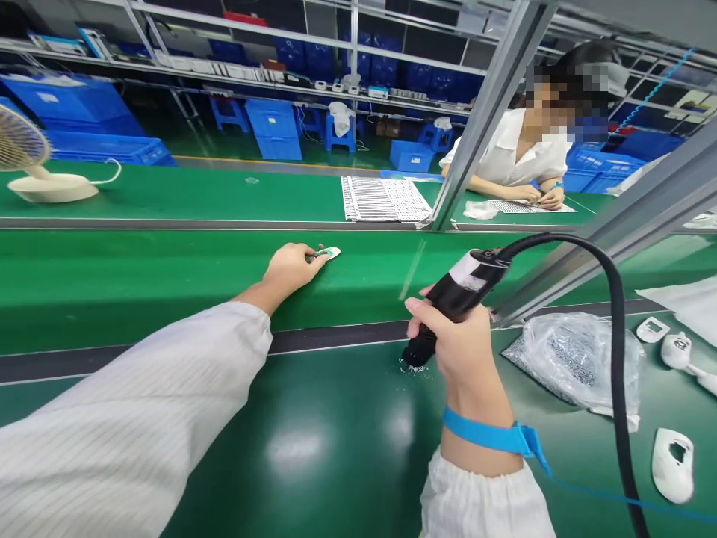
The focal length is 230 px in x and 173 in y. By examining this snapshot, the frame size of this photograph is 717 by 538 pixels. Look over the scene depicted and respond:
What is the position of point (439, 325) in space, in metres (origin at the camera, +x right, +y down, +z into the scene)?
(0.073, 0.067, 0.200)

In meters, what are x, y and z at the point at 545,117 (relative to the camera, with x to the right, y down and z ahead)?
(0.607, -0.655, 0.653)

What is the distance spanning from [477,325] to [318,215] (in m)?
1.252

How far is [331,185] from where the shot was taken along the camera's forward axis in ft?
3.937

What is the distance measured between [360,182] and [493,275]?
2.354 ft

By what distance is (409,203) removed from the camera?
66.6 centimetres

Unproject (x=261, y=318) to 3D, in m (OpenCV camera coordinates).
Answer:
(-0.111, 0.077, 0.303)

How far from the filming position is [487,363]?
0.192m

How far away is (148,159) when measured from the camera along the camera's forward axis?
174.2 centimetres

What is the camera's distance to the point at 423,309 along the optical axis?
21.2cm

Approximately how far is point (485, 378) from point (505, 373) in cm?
18.9

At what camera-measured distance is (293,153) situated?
2.569 m

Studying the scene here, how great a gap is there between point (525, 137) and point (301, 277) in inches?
37.90

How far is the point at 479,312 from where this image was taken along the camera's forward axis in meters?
0.217

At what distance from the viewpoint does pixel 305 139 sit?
3081 millimetres

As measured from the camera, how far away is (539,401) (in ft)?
0.950
